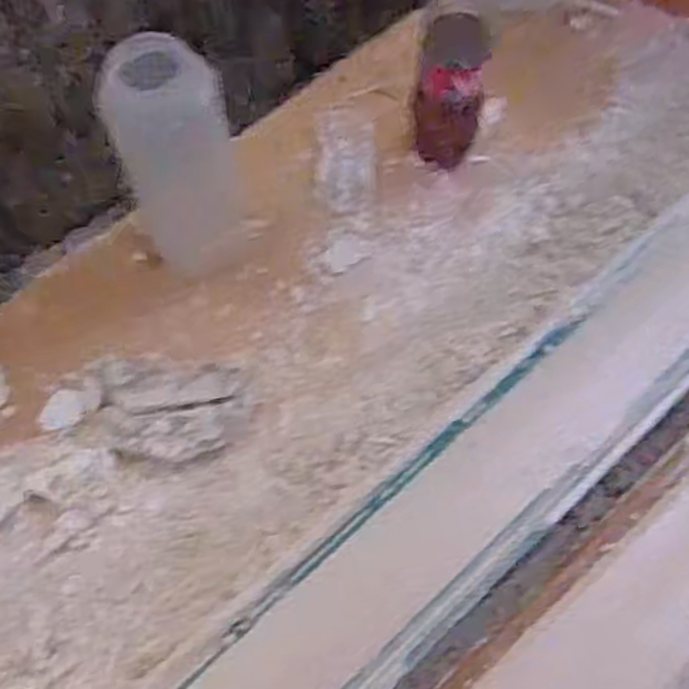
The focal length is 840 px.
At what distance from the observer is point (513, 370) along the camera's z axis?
640 mm

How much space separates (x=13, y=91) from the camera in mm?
1219

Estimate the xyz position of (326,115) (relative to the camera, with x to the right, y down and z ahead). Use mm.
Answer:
(-17, -221, 824)

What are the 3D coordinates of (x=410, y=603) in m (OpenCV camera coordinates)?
(0.046, 0.182, 0.580)

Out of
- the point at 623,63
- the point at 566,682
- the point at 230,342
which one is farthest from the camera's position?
the point at 623,63

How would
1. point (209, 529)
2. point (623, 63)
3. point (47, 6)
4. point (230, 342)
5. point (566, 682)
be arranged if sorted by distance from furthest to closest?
point (47, 6) → point (623, 63) → point (230, 342) → point (209, 529) → point (566, 682)

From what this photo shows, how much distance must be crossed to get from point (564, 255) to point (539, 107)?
0.572 feet

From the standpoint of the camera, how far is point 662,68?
2.693 feet

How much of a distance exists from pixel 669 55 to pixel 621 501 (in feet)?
1.509

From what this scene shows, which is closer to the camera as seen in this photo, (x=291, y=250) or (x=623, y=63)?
(x=291, y=250)

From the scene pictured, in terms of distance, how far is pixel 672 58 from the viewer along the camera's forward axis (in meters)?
0.821

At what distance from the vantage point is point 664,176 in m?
0.762

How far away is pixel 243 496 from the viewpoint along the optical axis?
2.133 ft

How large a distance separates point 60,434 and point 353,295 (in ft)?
0.891

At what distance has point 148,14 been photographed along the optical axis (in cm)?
124.2

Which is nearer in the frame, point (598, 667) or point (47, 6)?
point (598, 667)

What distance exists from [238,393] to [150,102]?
9.20 inches

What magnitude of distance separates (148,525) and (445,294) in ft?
1.029

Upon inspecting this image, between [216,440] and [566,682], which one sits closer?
[566,682]

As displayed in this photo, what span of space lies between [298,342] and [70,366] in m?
0.192

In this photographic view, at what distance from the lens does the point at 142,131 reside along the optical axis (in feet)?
1.993

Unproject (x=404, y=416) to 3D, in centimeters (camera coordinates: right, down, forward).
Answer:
(4.9, 5.8, 67.8)

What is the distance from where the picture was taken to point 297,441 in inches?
26.43
